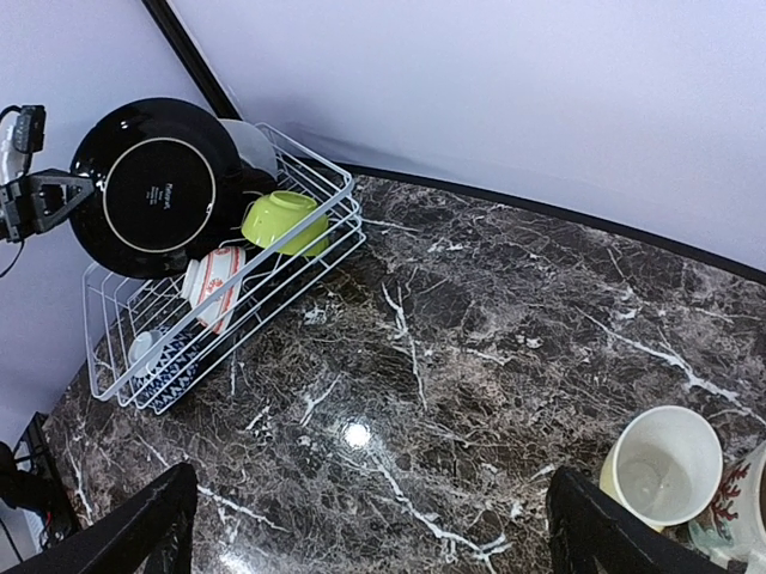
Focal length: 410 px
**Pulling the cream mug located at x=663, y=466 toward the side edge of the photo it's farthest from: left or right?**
Left

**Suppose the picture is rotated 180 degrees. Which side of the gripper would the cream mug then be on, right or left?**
Left

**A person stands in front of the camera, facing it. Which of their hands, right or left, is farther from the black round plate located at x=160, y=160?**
Left

